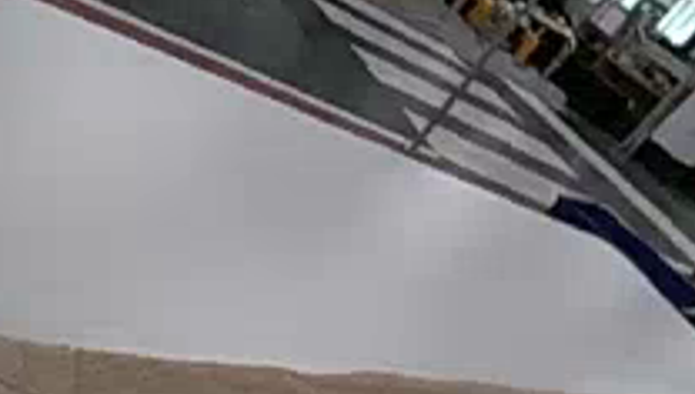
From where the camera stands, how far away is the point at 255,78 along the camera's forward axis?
11.679 feet

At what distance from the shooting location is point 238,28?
13.525 feet

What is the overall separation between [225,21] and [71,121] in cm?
374.1

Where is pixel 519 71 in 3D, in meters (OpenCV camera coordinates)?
(1.799, -1.342, 8.473)

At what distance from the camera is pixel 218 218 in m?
0.524

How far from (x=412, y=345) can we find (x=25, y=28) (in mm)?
408

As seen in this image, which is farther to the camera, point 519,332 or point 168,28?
point 168,28

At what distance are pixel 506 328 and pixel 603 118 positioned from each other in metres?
8.456

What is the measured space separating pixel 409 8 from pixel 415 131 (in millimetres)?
3888

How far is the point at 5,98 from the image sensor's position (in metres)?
0.476

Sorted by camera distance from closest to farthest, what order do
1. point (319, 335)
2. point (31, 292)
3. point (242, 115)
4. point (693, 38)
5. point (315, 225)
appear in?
point (31, 292), point (319, 335), point (315, 225), point (242, 115), point (693, 38)

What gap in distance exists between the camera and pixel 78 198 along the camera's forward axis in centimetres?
43.6

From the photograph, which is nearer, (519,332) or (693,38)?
(519,332)

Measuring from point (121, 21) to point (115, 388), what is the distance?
10.092 feet

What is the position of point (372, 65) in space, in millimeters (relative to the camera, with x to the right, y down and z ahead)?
(148, -924, 5315)

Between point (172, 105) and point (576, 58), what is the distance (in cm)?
843.8

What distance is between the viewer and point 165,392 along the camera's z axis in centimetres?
33.8

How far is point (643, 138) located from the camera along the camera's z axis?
28.348ft

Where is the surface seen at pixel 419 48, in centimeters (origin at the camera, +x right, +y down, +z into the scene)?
(59.7, -131.7, 681.5)

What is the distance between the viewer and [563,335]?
2.463 feet

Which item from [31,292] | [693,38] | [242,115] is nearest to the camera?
[31,292]

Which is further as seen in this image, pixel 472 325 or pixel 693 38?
pixel 693 38

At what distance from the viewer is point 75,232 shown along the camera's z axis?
0.407 m
